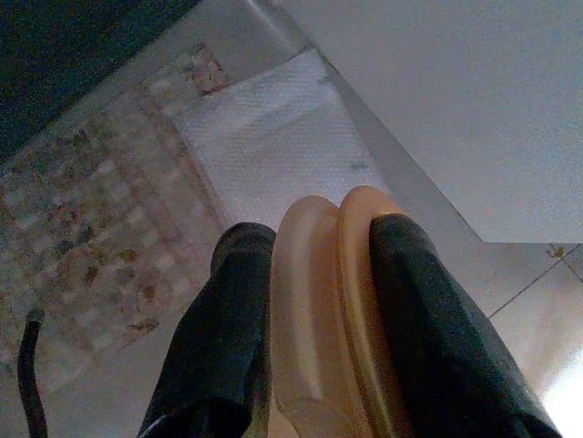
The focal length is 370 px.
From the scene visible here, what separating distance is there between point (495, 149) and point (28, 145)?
2.538 feet

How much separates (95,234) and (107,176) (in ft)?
0.35

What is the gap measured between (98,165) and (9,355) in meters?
0.37

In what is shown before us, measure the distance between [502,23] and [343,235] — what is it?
12.66 inches

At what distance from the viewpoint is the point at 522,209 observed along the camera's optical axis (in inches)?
18.70

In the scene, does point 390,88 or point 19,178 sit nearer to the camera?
point 390,88

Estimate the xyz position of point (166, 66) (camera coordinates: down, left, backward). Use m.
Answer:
(-0.280, 0.243, -0.674)

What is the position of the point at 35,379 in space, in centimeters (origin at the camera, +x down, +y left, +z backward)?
(28.8, 46.9, -64.9)

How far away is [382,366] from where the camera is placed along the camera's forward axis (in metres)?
0.06

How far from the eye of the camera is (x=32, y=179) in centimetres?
66.9

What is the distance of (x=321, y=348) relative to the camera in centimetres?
6.2

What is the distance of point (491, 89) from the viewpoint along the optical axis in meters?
0.37

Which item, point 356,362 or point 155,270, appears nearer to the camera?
point 356,362

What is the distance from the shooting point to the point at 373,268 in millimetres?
73

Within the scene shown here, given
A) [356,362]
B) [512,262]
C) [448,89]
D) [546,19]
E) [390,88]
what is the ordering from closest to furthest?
[356,362] < [546,19] < [448,89] < [390,88] < [512,262]

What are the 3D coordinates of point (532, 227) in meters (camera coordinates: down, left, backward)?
(0.013, -0.312, -0.486)

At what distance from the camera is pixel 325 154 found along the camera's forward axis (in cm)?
65.9

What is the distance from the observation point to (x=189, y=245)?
0.66 metres

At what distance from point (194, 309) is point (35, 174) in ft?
2.52

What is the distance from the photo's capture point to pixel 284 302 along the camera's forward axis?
68 mm

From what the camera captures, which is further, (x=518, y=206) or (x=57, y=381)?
(x=57, y=381)

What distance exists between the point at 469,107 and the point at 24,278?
77.2cm

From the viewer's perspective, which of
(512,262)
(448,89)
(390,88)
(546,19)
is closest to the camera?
(546,19)
